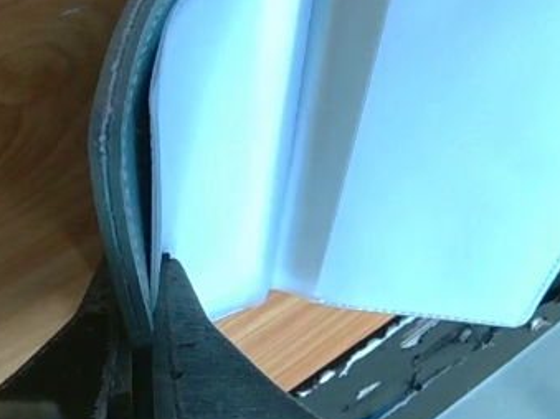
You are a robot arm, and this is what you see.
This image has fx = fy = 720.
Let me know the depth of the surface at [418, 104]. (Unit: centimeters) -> 13.5 centimeters
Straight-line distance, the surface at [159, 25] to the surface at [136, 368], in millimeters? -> 50 millimeters
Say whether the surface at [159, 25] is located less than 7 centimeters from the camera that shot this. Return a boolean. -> false
